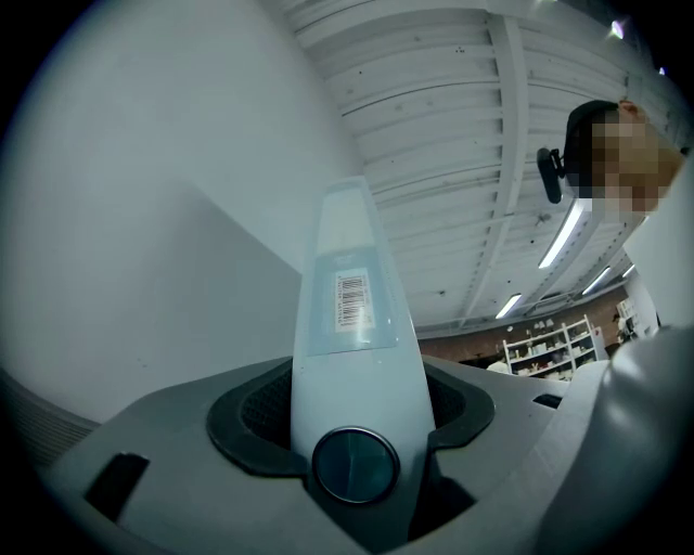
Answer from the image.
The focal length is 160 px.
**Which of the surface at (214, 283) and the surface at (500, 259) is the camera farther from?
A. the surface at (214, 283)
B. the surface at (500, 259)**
B.

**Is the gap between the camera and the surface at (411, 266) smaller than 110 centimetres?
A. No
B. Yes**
A.

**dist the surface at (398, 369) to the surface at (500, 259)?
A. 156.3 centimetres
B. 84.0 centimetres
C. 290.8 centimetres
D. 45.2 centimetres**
C.

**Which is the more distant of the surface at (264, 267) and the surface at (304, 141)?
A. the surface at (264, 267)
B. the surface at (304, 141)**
B.

